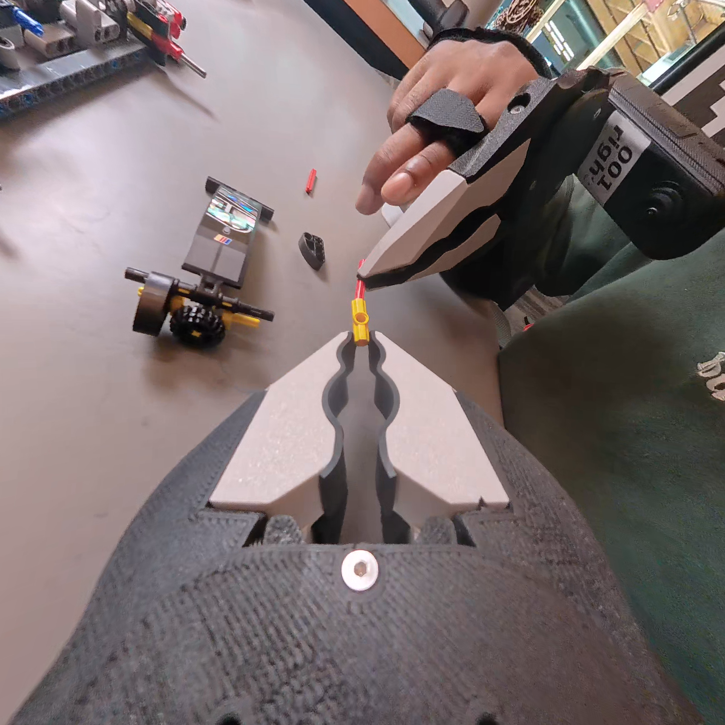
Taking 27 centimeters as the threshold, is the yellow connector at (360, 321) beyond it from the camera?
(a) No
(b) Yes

a

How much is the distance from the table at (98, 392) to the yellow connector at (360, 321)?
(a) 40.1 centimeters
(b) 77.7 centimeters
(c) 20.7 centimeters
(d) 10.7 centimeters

d

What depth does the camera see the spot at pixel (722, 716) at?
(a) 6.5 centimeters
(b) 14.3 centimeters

b

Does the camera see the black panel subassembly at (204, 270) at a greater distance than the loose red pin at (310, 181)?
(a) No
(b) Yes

a

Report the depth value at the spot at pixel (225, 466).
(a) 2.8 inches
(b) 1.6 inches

a

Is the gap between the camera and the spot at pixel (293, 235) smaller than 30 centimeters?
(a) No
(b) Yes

b

